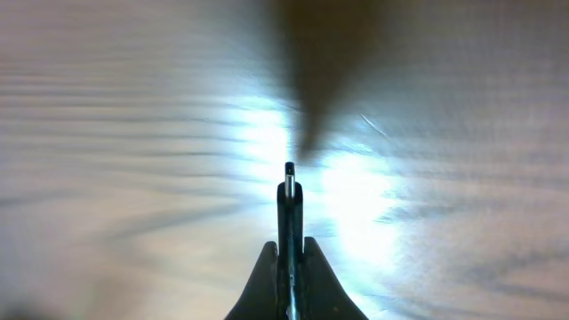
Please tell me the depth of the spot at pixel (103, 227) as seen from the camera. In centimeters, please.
16.0
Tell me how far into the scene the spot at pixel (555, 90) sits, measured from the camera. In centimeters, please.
8.3
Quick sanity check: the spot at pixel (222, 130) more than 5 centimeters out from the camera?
Yes.
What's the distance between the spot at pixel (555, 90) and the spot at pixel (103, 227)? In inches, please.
8.0
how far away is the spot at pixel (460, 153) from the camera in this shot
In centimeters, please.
10.0
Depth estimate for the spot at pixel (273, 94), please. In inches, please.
3.9
